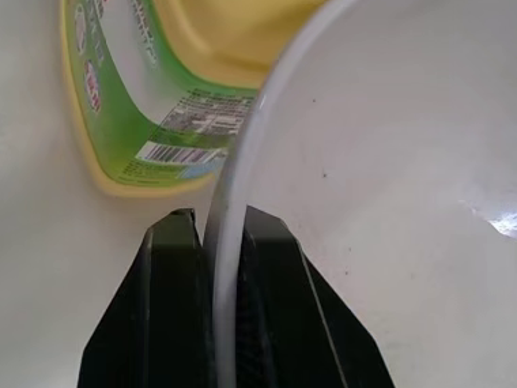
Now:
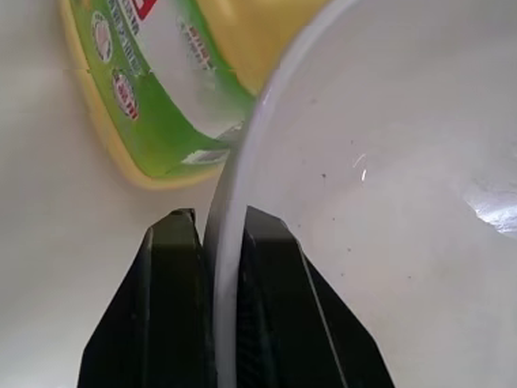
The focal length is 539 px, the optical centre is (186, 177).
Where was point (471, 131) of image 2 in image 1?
[449, 86]
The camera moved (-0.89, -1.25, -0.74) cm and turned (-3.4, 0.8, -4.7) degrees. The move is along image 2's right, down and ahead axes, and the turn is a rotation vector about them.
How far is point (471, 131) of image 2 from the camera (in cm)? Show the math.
Match in image 1: (449, 86)
Lens distortion: small
Without the rotation = (449, 86) rotated by (3.4, -0.8, 4.7) degrees = (450, 75)
Parallax in y = 75 - 131 = -56 px
Pixels from centre = 75 - 177 = -102 px
Depth = (focal length * move down - pixels from centre * move ahead) / parallax = (539 * (-1.25) - (-102) * (-0.74)) / (-56) = (-673.75 - 75.48) / (-56) = -749.23 / (-56) = 13.4 cm
